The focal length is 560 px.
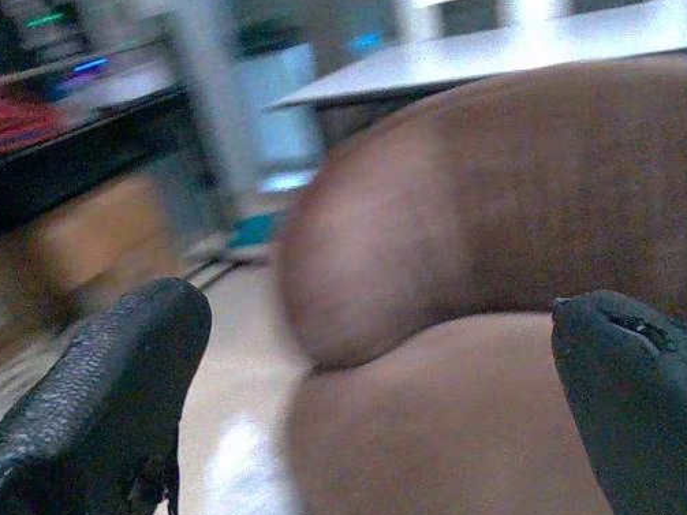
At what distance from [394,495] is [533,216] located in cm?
47.8

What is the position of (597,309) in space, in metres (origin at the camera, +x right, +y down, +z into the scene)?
(0.040, 0.008, 0.087)

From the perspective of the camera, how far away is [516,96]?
0.91m

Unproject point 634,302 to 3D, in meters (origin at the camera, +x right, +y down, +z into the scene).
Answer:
(0.044, 0.007, 0.085)

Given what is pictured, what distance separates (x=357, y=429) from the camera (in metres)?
0.76

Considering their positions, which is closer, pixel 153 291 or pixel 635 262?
pixel 153 291

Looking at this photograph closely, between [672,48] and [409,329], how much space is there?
0.62 meters

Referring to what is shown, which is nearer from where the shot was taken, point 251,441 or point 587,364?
point 587,364

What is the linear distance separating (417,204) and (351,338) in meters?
0.24

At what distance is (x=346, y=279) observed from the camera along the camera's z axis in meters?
0.85

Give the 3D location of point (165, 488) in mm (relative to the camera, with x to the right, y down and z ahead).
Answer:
(-25, 33, 77)

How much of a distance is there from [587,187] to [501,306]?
0.23 m

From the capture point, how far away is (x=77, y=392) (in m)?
0.06

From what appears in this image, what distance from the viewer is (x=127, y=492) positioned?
68mm

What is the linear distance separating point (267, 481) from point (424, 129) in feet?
1.96

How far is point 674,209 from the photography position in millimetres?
786

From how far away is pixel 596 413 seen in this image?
0.281ft

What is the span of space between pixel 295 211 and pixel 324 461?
38.5 cm

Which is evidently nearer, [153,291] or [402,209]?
[153,291]

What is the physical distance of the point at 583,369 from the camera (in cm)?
8.9

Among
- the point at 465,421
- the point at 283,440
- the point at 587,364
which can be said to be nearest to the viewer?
the point at 587,364

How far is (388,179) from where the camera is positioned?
0.90 metres

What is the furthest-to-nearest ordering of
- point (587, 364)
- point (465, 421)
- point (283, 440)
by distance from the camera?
point (283, 440)
point (465, 421)
point (587, 364)
